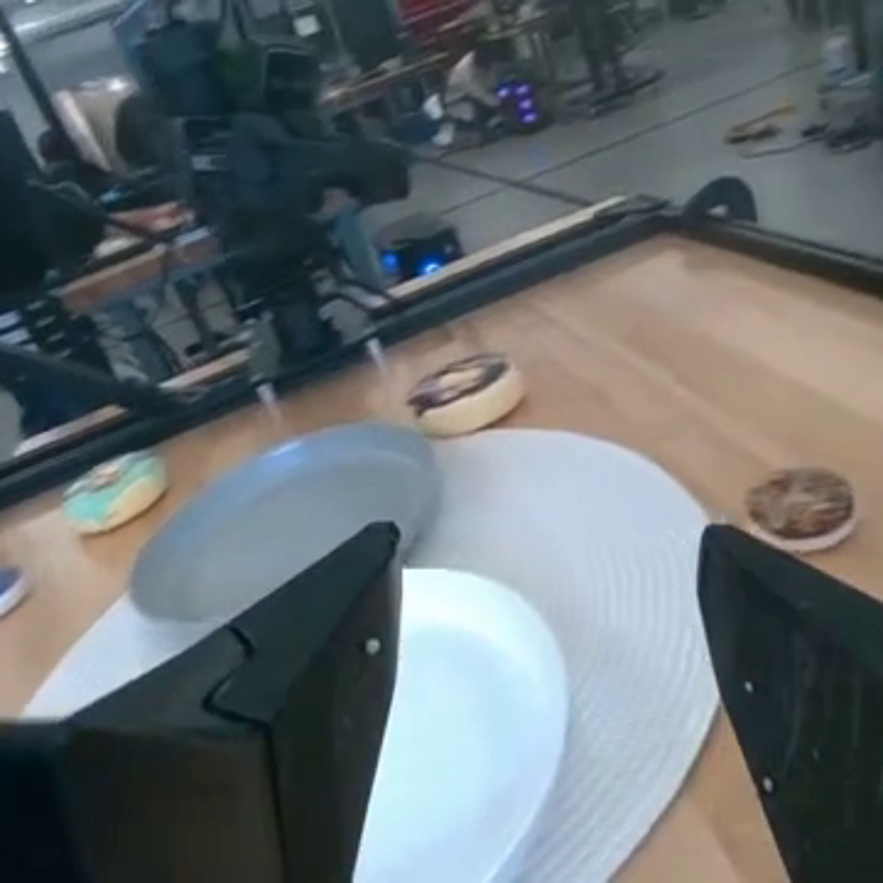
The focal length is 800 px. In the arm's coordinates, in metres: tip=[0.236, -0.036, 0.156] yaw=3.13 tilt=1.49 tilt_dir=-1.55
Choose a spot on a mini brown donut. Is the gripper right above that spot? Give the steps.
Mini brown donut: at (805, 499)
Going straight down, the gripper lands: below the image
Offset right in the image ~ 0.087 m
Offset up in the image ~ 0.218 m
Image right, in the arm's axes = (cos(yaw), sin(yaw)) = (cos(3.13), sin(3.13)) = (-1.000, 0.012)
Image up, in the arm's axes = (-sin(yaw), cos(yaw)) = (-0.012, -1.000)
Move = offset right * image right + offset up * image up = 0.087 * (-1.000, 0.012) + 0.218 * (-0.012, -1.000) = (-0.090, -0.217) m
New position = tip + move = (0.236, -0.036) + (-0.090, -0.217) = (0.146, -0.253) m
Distance to move = sqrt((-0.090)**2 + (-0.217)**2) = 0.235 m
Lined up (within 0.02 m)? 0.235 >= 0.02, so no
